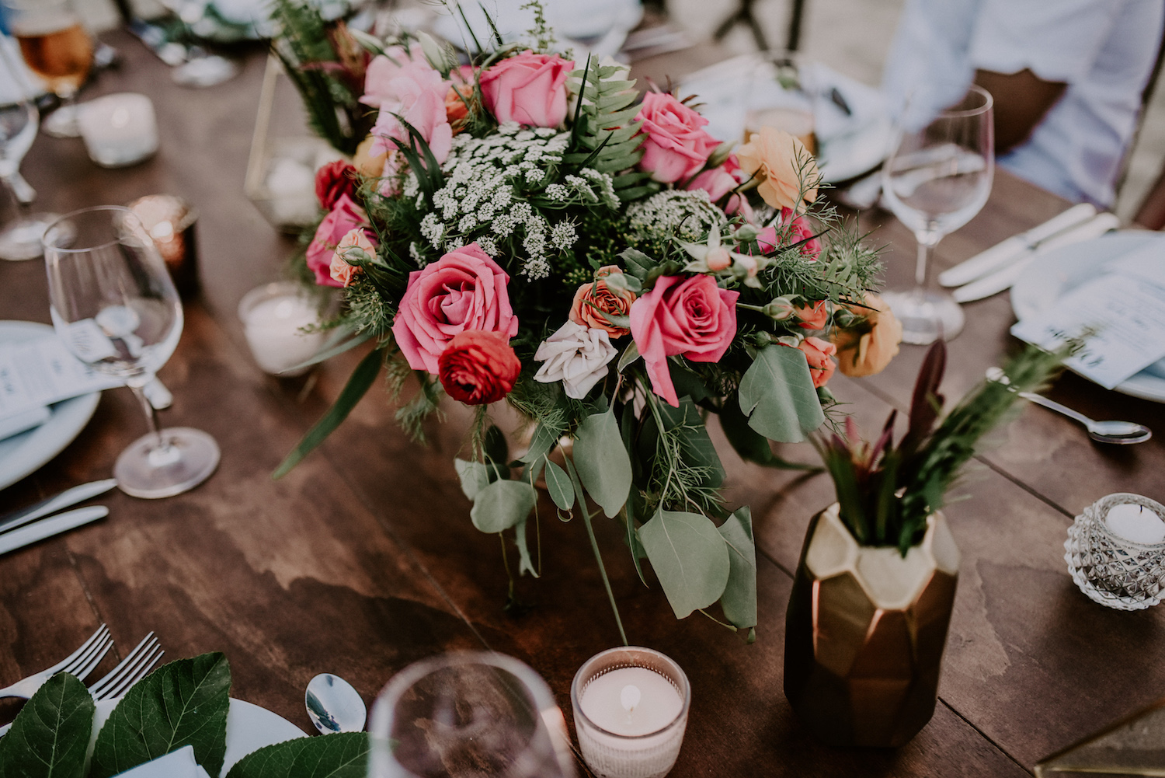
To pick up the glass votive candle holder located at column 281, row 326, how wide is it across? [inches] Around 2.1 inches across.
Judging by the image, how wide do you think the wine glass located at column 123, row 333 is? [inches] 2.7 inches or so.
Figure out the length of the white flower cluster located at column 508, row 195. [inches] About 4.2 inches.
